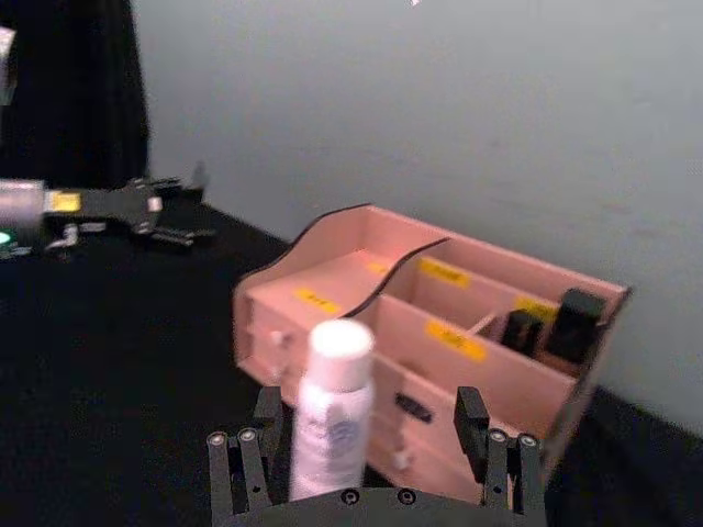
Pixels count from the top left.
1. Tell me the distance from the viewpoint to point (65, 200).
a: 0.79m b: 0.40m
b
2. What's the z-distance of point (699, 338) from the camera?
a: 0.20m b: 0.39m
b
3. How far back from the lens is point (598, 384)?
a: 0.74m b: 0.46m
b
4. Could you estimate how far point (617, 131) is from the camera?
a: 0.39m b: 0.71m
a
